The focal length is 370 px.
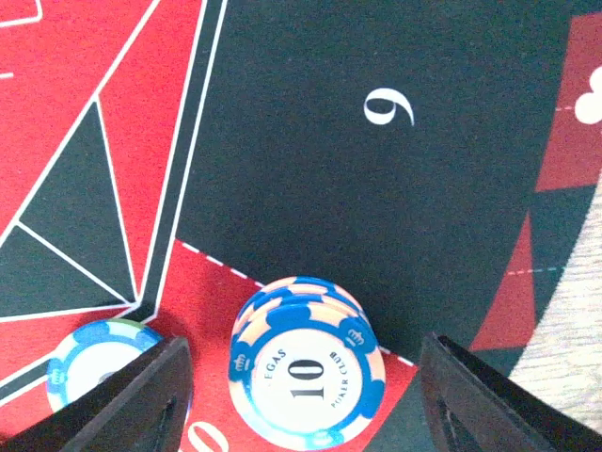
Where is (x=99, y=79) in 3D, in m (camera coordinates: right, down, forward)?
(-0.054, -0.039, 0.098)

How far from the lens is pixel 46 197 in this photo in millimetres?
103

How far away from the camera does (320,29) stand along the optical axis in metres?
0.09

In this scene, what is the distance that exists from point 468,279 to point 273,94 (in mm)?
73

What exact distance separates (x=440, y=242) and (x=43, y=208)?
0.367 ft

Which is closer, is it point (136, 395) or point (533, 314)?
point (136, 395)

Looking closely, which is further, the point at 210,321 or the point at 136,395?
the point at 210,321

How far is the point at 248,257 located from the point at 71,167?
0.06 meters

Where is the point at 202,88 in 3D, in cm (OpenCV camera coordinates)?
(-2.6, -3.7, 9.7)

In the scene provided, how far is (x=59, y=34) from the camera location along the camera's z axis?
9.7 cm

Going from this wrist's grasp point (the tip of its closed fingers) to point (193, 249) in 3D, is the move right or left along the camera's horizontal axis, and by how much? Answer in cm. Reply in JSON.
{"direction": "left", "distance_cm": 3.1}

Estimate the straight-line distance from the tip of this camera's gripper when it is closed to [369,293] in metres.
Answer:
0.03

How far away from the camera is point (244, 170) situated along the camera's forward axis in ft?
0.33

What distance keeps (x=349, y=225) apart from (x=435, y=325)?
0.04 meters

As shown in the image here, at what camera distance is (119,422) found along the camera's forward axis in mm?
62

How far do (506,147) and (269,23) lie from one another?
70mm

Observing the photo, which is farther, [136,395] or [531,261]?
[531,261]

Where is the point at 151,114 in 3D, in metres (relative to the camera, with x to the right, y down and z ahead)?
(-0.040, -0.030, 0.099)

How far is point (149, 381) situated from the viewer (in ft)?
0.23

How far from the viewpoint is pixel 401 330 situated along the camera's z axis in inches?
4.08

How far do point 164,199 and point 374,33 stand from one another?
2.80 inches

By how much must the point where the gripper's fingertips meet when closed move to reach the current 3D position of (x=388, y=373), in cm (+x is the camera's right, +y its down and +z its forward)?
(2.4, 0.8, 1.0)

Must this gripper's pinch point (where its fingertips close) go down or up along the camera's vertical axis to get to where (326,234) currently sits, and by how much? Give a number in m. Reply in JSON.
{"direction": "up", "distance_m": 0.032}

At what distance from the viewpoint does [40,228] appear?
104 millimetres

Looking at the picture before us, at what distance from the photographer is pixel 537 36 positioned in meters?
0.09
